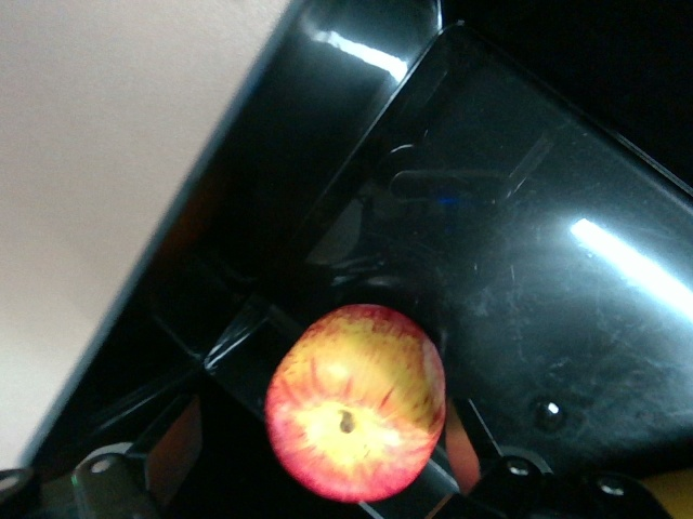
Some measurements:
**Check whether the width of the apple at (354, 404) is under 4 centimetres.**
no

